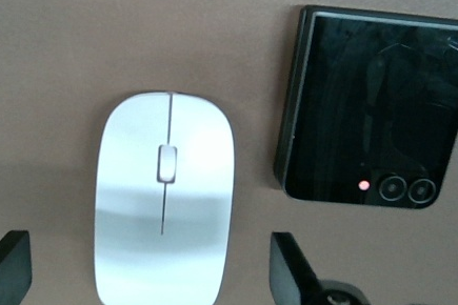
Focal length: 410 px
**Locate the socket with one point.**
I can't tell, because I don't see any socket.

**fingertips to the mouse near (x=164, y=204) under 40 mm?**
yes

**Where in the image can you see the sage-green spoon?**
The camera can't see the sage-green spoon from here.

